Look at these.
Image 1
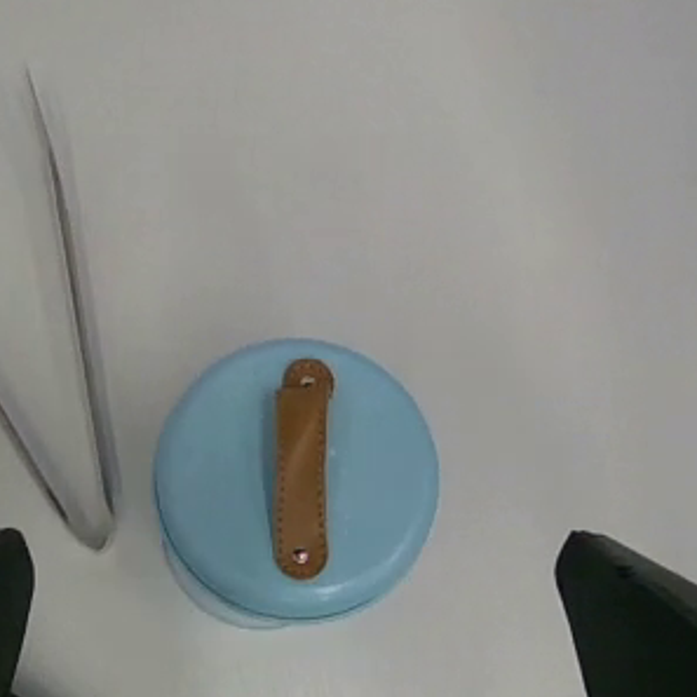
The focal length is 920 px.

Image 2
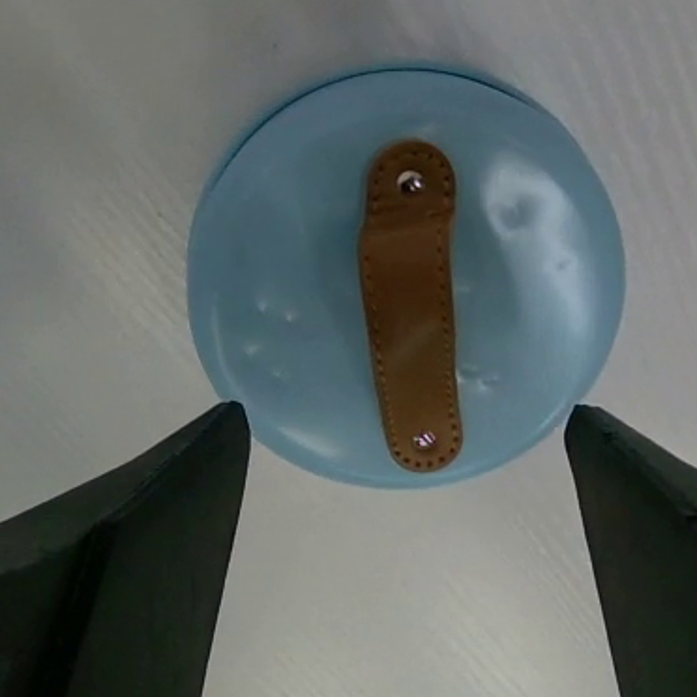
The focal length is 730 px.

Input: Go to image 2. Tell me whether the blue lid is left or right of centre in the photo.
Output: Right
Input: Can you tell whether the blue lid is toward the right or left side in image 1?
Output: Left
